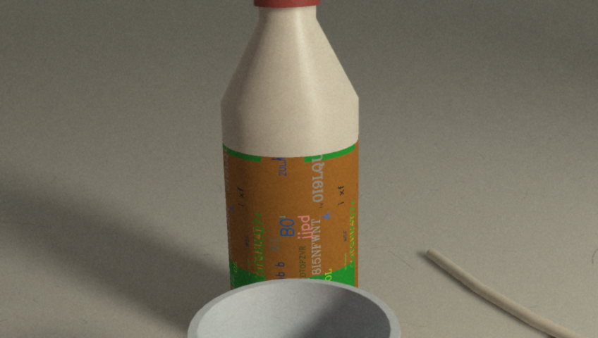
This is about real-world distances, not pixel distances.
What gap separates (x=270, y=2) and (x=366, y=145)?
42.6cm

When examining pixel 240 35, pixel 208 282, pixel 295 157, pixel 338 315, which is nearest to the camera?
pixel 338 315

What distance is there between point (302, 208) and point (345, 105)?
0.162 ft

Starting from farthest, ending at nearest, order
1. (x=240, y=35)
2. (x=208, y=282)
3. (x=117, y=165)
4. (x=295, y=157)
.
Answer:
(x=240, y=35) → (x=117, y=165) → (x=208, y=282) → (x=295, y=157)

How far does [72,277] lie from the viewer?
0.463 metres

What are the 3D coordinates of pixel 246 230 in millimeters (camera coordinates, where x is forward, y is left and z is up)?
(337, 24, -28)

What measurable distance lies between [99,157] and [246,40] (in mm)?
801

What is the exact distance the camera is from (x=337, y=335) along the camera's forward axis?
0.268m

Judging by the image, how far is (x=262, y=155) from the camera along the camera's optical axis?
32.0 cm

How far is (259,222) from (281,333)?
0.071 meters

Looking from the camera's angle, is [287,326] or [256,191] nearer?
[287,326]

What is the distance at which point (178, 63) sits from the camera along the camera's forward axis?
4.029ft

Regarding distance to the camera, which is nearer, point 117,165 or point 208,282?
point 208,282

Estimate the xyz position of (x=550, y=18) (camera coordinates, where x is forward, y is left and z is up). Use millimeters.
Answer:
(1708, -586, 351)

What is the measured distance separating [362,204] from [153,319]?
0.715 ft

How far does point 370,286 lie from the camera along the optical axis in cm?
44.1

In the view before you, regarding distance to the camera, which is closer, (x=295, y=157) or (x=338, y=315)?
(x=338, y=315)

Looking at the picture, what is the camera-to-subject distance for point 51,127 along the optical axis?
2.725ft

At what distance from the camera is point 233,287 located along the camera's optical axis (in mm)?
359

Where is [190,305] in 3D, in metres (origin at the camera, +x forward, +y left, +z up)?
(0.424, 0.063, -0.079)

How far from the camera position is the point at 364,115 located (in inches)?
33.44

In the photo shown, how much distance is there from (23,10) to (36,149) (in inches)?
63.85

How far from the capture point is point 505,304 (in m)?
0.406
